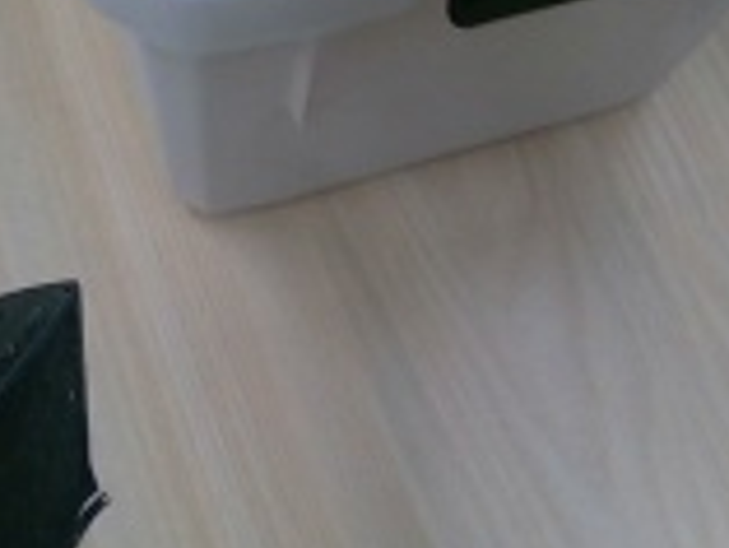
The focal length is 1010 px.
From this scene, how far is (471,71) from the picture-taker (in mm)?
240

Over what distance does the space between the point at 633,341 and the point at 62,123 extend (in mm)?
178

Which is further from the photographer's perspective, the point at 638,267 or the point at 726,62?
the point at 726,62

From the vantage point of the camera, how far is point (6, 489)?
78 millimetres

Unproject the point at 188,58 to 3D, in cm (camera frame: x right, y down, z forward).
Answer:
(-3.3, -4.0, 18.7)

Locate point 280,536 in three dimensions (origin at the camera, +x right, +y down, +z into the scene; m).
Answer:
(-0.022, 0.069, 0.266)

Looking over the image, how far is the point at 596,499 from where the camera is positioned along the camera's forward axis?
28.1 cm

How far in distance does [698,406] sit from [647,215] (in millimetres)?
59

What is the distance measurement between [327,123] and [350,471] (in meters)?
0.096

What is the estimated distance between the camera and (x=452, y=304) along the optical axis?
0.292 m

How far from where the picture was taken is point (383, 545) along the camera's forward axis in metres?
0.269

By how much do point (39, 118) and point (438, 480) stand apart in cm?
15.4

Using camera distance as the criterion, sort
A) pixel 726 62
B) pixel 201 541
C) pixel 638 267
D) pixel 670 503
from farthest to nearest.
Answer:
pixel 726 62
pixel 638 267
pixel 670 503
pixel 201 541

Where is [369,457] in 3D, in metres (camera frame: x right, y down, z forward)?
(0.001, 0.050, 0.275)

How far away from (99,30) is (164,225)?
6.6 cm

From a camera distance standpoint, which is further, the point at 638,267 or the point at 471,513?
the point at 638,267

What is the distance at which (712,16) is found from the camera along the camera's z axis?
265mm

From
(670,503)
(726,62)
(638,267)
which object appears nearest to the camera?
(670,503)

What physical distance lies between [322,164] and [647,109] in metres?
0.116

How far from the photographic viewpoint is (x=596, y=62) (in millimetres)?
265

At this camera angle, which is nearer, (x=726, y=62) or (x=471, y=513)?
(x=471, y=513)

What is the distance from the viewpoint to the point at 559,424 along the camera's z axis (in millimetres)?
286

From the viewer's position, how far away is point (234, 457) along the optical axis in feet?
0.886
